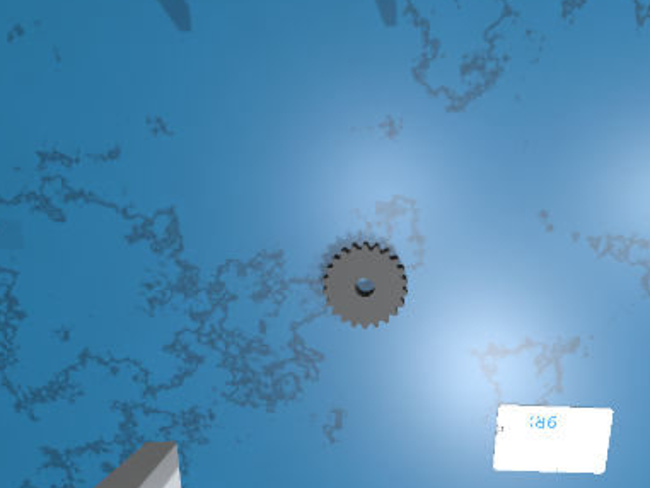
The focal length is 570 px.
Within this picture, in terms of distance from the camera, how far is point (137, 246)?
416 millimetres

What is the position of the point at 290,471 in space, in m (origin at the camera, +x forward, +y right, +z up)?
(0.429, -0.026, -0.176)

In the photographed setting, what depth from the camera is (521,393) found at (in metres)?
0.40

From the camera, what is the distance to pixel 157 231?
16.24 inches

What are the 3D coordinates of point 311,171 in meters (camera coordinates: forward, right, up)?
(0.394, -0.008, 0.048)

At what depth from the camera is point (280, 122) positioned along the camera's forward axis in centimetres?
39.2

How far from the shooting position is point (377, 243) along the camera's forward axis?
15.56 inches

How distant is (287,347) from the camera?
0.41 metres

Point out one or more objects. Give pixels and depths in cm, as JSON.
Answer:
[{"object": "card", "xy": [551, 439], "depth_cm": 40.1}, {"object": "gear", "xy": [357, 299], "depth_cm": 38.6}]

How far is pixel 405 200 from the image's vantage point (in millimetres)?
390

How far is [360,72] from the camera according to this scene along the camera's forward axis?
0.38 m
